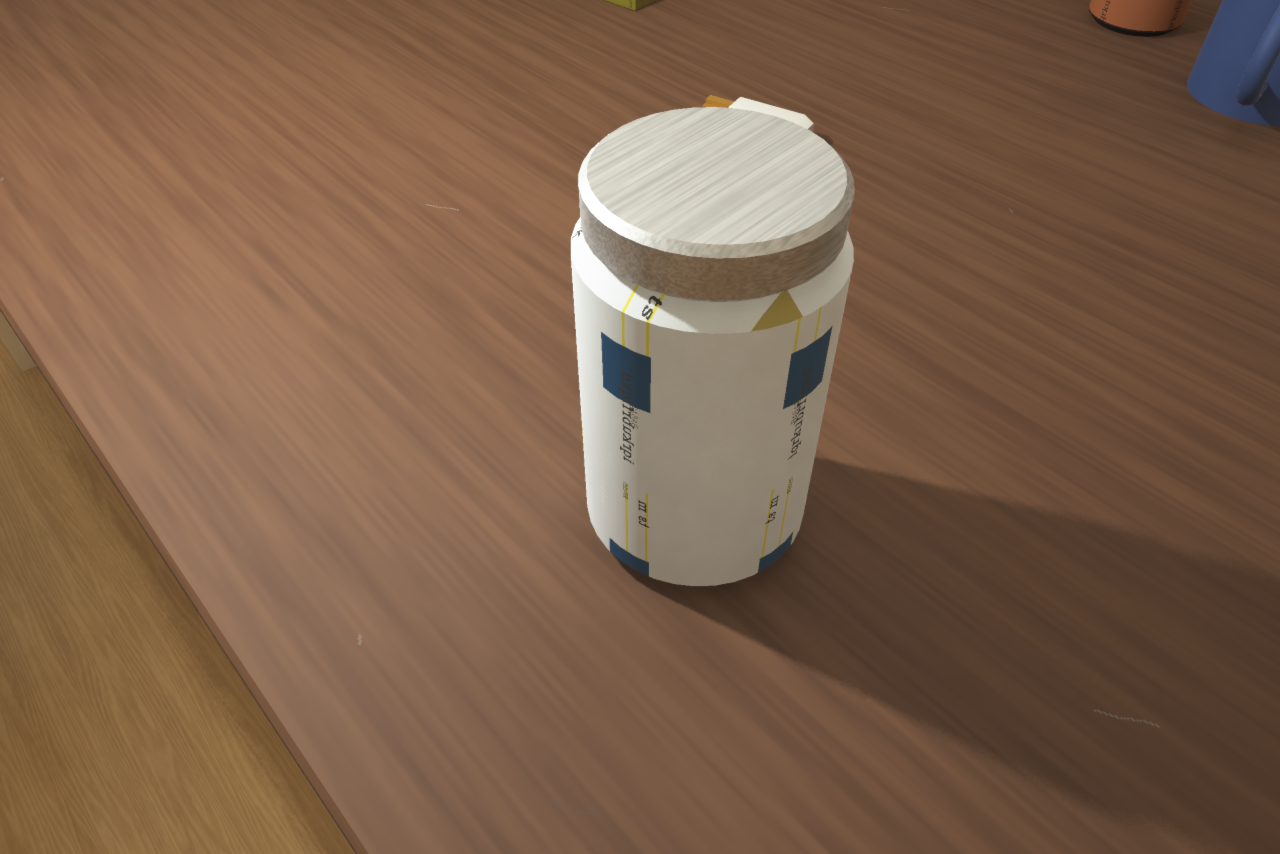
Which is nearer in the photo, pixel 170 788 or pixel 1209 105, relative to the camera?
pixel 1209 105

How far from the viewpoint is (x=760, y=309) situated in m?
0.205

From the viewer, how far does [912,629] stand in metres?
0.270

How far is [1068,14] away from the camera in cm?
57.0

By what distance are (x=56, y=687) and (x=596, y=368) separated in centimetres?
117.7

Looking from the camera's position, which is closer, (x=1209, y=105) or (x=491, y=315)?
(x=491, y=315)

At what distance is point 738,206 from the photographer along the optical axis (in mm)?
203

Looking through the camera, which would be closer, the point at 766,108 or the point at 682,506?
the point at 682,506

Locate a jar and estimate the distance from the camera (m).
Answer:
(706, 334), 0.204 m

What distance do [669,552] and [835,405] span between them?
0.103m

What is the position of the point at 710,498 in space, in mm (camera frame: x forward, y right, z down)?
(244, 18, 19)

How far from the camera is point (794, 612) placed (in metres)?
0.274

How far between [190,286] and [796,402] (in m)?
0.276

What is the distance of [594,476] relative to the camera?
0.872 ft

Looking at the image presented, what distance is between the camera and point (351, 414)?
0.331 metres

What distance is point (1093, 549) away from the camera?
29.0 centimetres

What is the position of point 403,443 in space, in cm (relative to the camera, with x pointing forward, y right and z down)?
(32.1, -8.1, 0.6)

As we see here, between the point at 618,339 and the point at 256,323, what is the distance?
21.0 centimetres
